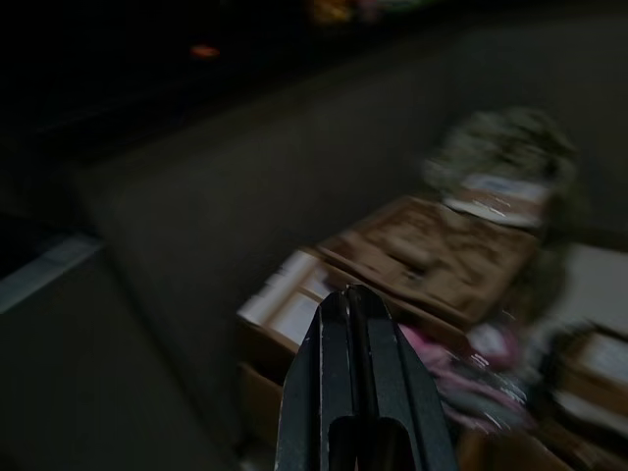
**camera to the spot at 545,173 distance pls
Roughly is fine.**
85 centimeters

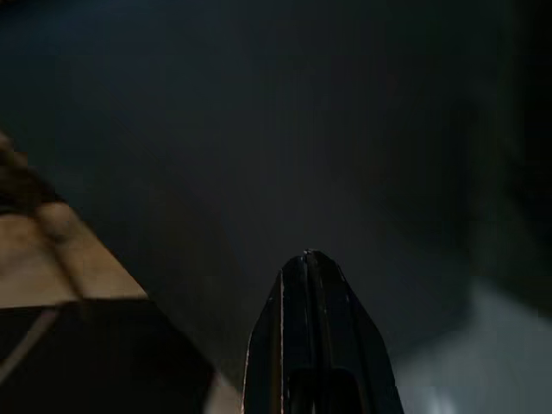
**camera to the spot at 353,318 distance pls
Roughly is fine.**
8 centimeters

